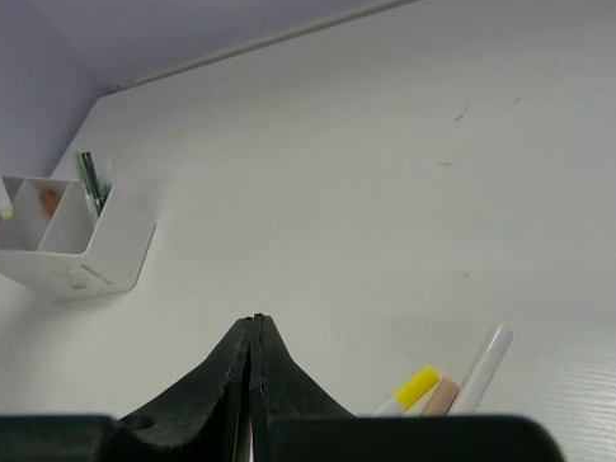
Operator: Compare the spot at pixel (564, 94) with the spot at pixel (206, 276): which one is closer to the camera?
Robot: the spot at pixel (564, 94)
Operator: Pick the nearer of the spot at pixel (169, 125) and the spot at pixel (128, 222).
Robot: the spot at pixel (128, 222)
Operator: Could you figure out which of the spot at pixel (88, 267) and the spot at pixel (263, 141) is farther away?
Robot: the spot at pixel (263, 141)
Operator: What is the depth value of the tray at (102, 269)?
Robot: 0.488 metres
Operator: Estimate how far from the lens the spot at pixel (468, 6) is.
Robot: 0.524 metres
